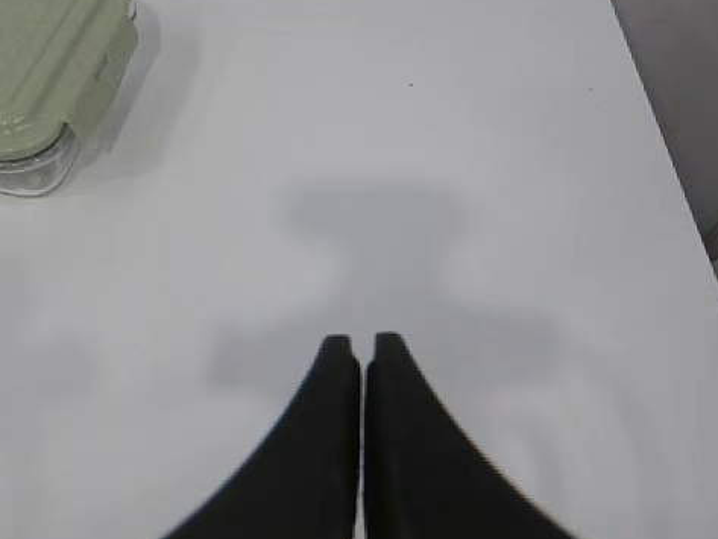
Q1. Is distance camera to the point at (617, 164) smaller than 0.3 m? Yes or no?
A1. No.

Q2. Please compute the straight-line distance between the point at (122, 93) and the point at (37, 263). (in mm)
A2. 121 mm.

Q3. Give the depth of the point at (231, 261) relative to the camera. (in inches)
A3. 15.3 in.

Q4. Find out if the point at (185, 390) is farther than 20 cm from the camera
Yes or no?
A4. Yes.

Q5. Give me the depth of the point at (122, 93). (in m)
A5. 0.437 m.

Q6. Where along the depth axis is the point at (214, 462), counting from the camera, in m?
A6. 0.334 m.

